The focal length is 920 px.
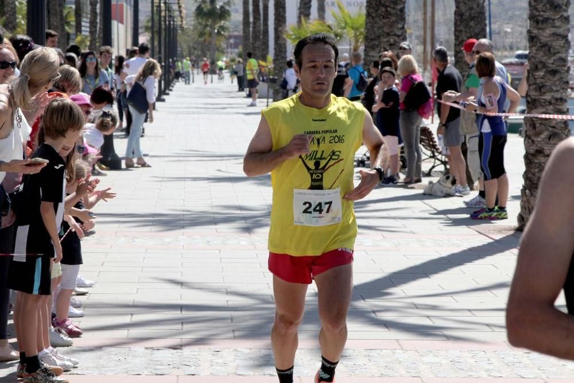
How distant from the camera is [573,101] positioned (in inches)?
963

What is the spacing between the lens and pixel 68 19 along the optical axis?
68500mm

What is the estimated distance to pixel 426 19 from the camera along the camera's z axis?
26594 millimetres

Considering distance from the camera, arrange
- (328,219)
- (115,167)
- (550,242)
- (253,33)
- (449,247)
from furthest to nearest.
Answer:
(253,33) → (115,167) → (449,247) → (328,219) → (550,242)

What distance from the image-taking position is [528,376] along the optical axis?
16.7 ft

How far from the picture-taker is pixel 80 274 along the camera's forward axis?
24.5ft

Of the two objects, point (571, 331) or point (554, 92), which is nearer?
point (571, 331)

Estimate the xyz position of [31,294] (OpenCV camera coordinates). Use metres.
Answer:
(-1.33, 0.54, 4.78)

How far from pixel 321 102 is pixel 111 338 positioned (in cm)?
229

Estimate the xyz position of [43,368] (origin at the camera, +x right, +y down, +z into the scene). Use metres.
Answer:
(-1.26, 0.92, 4.77)

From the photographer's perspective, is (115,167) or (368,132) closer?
(368,132)

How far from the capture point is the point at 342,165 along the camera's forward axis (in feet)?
14.4

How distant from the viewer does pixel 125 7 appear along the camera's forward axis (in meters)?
64.7

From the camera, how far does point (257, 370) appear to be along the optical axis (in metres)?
5.14

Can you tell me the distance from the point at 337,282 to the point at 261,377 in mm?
1037

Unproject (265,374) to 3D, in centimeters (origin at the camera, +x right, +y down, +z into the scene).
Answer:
(-12, 101, 508)

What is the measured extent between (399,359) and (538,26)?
553 centimetres

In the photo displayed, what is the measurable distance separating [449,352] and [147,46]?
15174 millimetres

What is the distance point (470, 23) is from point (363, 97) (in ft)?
6.75

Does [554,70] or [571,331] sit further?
[554,70]

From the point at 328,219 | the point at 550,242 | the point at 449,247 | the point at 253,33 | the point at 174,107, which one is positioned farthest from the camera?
the point at 253,33

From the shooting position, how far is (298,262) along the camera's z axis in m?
4.33

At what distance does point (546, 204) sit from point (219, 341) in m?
4.28
